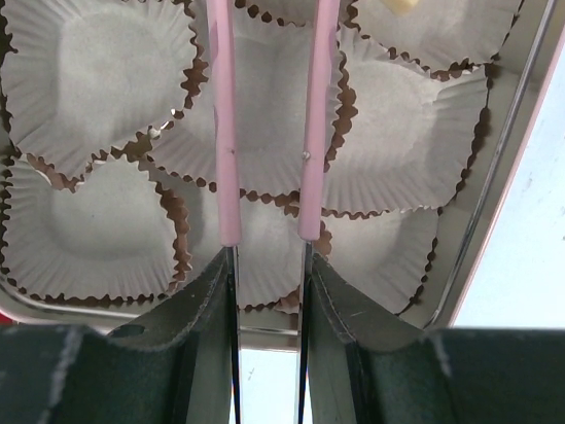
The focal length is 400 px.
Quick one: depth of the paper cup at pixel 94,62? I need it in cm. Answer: 16.1cm
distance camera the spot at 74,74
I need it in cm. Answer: 16.2cm
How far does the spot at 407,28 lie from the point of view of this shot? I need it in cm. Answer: 16.6cm
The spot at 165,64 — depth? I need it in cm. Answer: 16.4cm
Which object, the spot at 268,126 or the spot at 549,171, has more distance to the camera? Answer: the spot at 549,171
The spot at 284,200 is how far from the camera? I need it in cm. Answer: 16.4cm
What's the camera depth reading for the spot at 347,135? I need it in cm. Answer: 18.0cm
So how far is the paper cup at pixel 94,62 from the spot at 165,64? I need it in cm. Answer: 2.9cm
